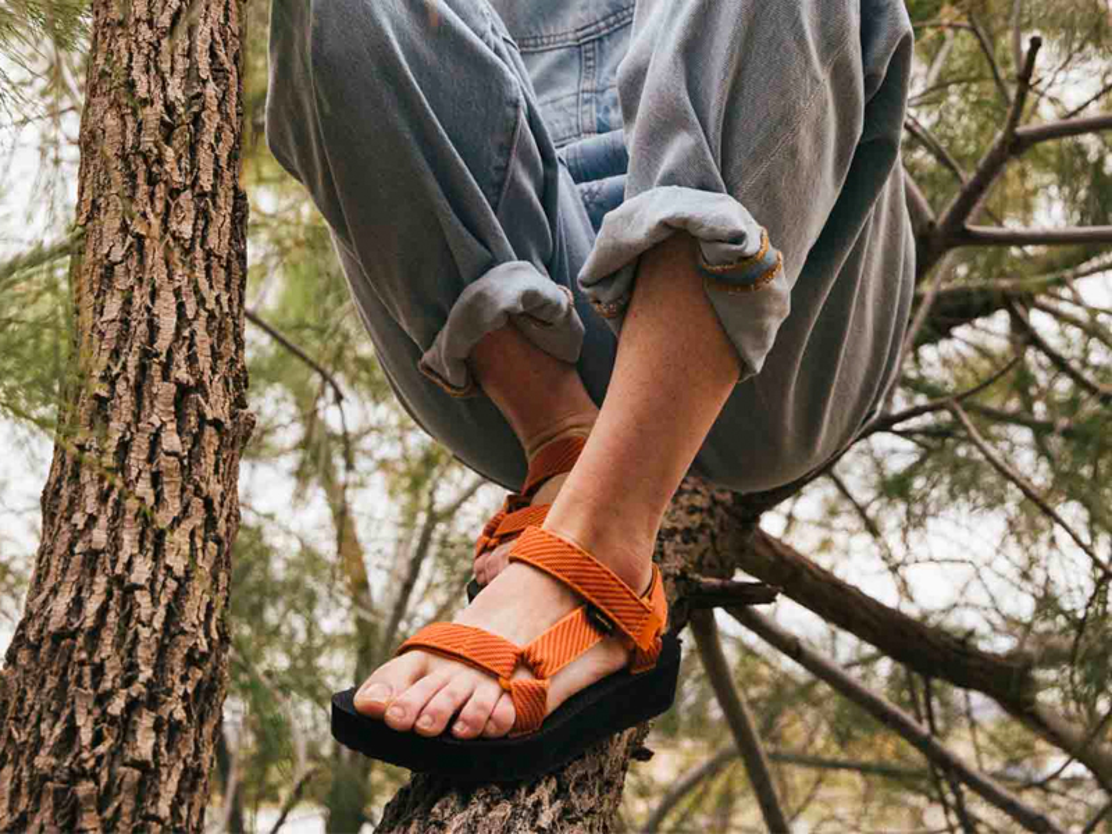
> Estimate the real-world distance between the orange sandal at (544, 662) and the rolled denim cuff at (717, 263). No need to be exact.
0.3 metres
> Could you estimate how far the black sandal sole at (530, 748) is from the camera? No need to be exact.
1.2 metres
